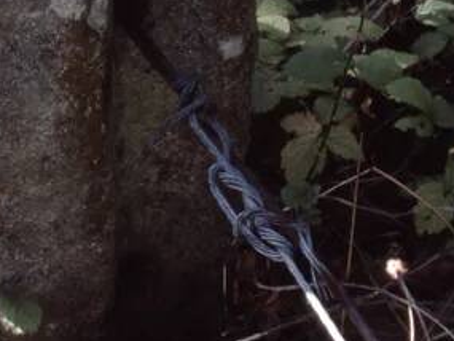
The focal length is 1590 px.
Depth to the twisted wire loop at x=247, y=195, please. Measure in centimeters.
That's 122.9 cm.
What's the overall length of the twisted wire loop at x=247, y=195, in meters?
Roughly 0.192 m at its longest.
